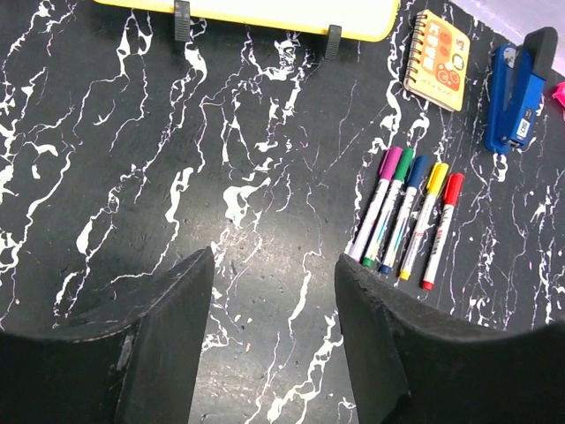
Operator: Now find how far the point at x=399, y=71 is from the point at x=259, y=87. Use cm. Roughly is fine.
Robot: 18 centimeters
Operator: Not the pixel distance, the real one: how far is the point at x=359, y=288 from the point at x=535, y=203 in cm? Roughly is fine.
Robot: 47 centimeters
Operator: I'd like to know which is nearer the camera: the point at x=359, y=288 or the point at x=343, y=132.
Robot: The point at x=359, y=288
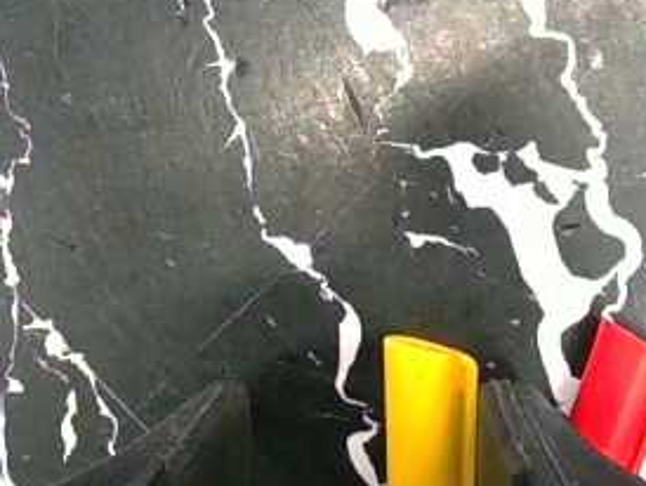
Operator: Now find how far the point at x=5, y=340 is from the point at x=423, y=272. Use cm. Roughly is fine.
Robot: 7 centimeters
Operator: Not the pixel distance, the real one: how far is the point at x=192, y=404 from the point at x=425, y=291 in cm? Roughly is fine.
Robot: 4 centimeters
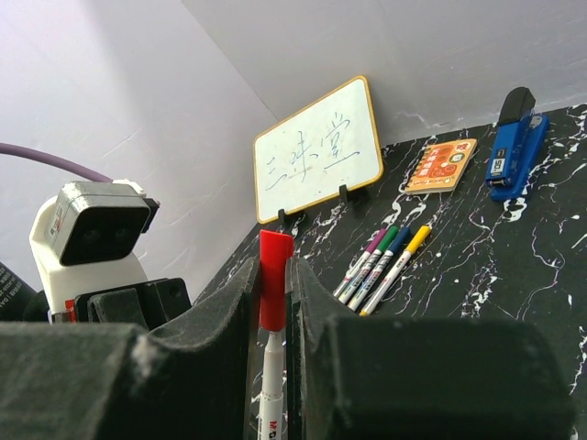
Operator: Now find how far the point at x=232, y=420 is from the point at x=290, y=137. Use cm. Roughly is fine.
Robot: 71 centimeters
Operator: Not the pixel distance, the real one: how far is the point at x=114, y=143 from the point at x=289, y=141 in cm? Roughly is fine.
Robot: 35 centimeters
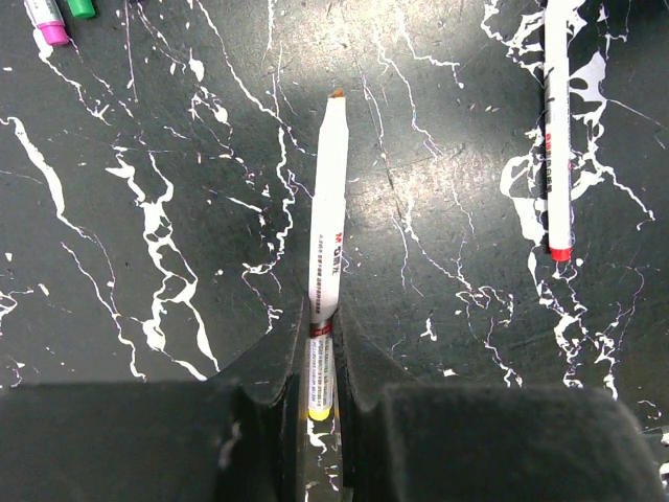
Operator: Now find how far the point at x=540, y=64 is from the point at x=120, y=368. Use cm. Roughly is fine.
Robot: 28 centimeters
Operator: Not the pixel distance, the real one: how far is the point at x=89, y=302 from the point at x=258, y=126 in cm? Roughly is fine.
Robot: 14 centimeters
